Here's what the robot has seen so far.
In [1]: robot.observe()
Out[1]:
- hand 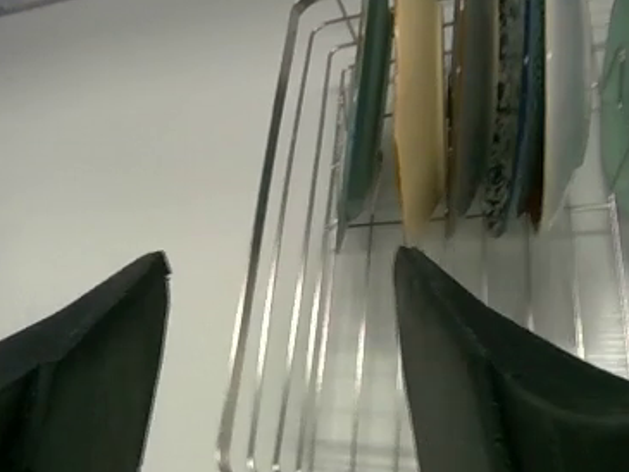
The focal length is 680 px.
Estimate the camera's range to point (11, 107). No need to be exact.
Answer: About 84 cm
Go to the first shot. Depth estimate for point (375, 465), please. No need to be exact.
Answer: About 48 cm
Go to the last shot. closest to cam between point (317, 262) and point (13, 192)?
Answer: Point (317, 262)
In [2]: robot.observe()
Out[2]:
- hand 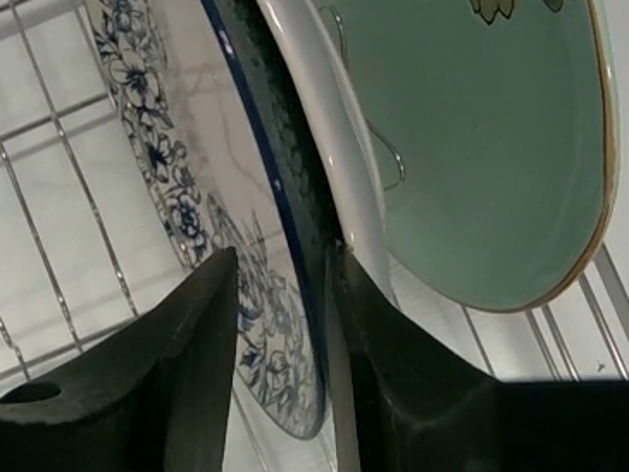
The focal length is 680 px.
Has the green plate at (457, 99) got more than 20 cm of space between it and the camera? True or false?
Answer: True
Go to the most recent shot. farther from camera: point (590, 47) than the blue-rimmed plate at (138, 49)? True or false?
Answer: False
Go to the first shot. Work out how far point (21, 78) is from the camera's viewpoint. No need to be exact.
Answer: About 86 cm
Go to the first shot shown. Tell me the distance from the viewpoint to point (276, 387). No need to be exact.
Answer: About 53 cm
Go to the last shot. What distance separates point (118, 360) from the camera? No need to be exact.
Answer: About 9 cm
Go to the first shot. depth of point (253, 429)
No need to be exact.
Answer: About 51 cm
